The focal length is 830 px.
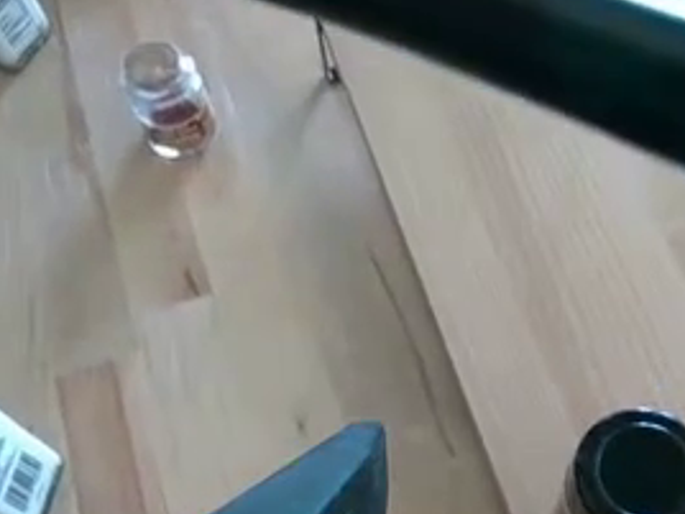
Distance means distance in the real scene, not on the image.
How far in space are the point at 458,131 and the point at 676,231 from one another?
13.0cm

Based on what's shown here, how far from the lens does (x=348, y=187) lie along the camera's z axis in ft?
1.640

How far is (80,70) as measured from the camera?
1.877 ft

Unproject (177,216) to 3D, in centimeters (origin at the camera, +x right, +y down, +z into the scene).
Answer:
(-9.1, -2.2, 50.3)

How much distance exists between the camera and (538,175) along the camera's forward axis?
0.437 m

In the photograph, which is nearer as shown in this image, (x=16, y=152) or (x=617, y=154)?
(x=617, y=154)

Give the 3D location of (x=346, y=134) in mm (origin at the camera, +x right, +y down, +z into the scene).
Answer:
(5, -74, 521)

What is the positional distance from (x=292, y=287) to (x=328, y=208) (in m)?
0.055

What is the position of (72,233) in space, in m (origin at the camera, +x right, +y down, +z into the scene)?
(-0.148, -0.012, 0.504)

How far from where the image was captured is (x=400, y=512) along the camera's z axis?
39.5cm

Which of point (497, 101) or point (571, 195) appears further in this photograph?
point (497, 101)

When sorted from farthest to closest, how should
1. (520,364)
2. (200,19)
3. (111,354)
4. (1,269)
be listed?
(200,19) > (1,269) > (111,354) > (520,364)

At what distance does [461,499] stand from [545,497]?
56 mm

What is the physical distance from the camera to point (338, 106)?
1.753 feet

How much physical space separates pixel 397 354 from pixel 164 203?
16.8 centimetres

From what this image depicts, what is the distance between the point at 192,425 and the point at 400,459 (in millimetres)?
106

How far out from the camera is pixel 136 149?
1.747 feet

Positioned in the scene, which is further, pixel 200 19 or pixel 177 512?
pixel 200 19

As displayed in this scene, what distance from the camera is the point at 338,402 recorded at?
429 mm

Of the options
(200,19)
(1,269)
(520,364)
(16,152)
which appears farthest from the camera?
(200,19)

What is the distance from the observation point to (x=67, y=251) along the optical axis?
49.8cm

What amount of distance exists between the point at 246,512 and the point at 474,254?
0.346 metres

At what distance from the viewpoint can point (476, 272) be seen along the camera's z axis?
41.0 cm
